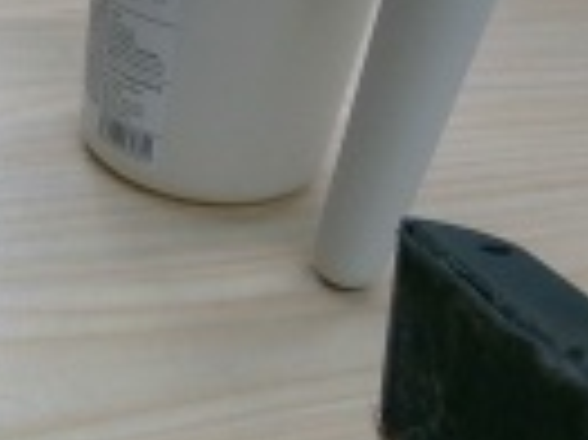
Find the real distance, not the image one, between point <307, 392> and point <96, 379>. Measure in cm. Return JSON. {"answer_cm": 4.4}
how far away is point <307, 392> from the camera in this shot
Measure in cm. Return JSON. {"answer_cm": 20.9}
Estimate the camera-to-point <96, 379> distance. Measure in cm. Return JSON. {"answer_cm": 19.7}
